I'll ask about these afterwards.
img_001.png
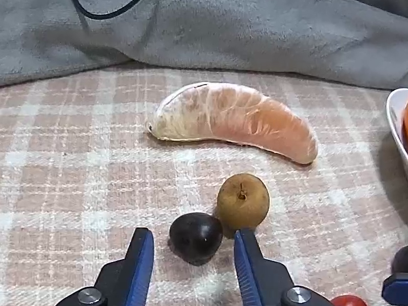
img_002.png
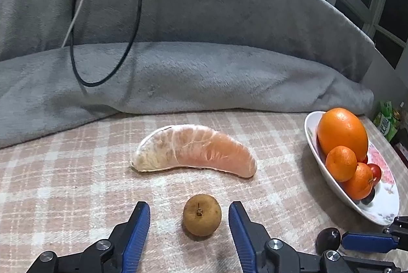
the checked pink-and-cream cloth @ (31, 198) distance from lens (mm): 122
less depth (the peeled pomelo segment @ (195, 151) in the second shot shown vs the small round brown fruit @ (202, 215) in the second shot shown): small round brown fruit
